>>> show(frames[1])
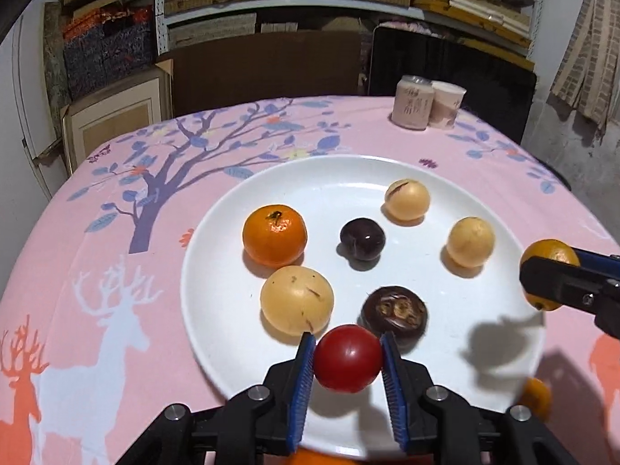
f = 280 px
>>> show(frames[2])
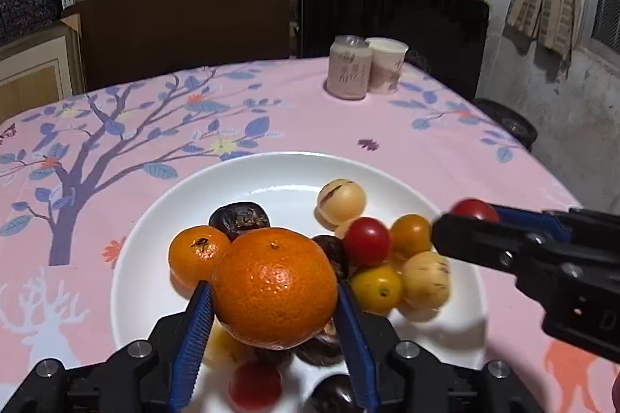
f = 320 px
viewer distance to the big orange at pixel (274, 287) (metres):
0.098
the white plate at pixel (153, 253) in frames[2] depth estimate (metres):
0.222
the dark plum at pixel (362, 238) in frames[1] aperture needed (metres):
0.033
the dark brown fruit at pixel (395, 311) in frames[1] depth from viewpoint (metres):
0.159
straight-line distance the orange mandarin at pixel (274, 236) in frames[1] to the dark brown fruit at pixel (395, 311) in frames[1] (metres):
0.089
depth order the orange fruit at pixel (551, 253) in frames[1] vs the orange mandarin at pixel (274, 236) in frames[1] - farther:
orange mandarin
